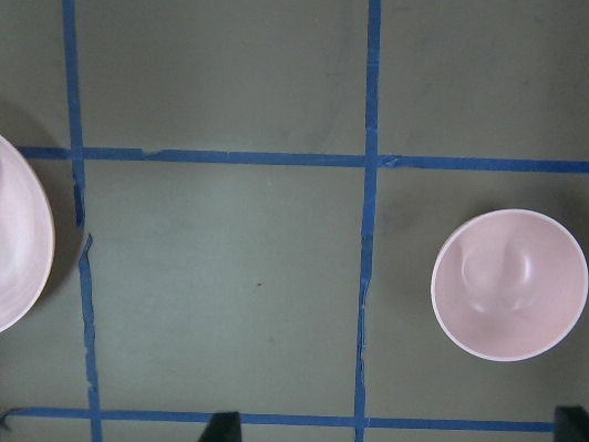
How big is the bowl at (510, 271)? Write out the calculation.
Actual size: about 12.2 cm
Edges: (431, 285), (588, 285)
Size in the image = 588 - 431 = 157 px
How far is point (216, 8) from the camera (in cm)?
40.5
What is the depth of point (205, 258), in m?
0.445
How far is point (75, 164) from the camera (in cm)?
42.9
